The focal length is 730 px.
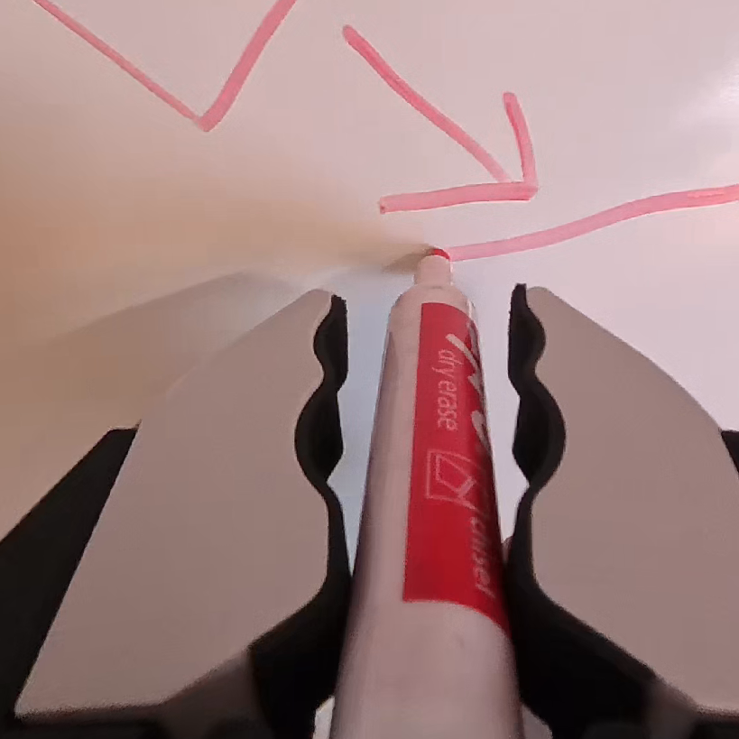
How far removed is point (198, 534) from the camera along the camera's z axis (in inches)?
3.20

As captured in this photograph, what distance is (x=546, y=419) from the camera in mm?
96

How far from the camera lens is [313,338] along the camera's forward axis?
113 mm

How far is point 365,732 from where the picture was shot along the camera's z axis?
0.07 m

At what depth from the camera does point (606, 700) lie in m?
0.07

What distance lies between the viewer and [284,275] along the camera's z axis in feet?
0.54
